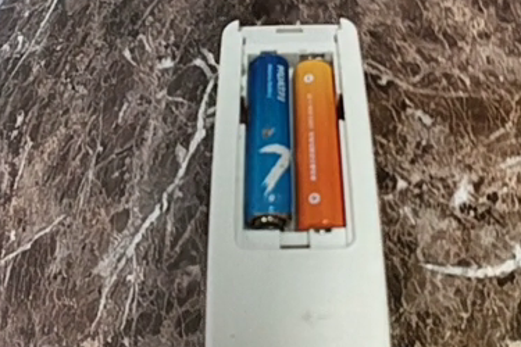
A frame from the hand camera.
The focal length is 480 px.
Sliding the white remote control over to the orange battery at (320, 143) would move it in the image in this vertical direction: up.
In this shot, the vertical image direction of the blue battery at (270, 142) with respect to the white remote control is up.
